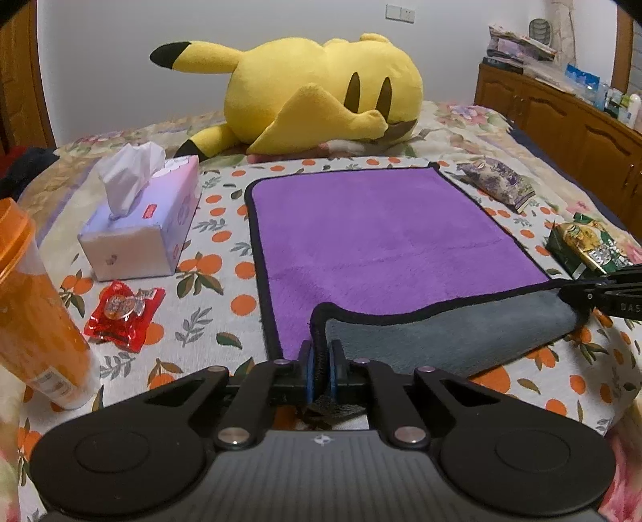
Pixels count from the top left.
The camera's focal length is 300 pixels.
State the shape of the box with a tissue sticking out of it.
Rectangular box
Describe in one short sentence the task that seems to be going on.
The gripper seems to be folding a cloth on a bed.
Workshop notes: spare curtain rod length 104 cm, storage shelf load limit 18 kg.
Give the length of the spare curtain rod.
104 cm
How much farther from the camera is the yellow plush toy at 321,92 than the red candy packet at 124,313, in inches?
7.0
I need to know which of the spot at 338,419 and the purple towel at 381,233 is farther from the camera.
purple towel at 381,233
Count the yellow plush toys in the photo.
One
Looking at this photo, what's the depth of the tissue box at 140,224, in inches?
8.2
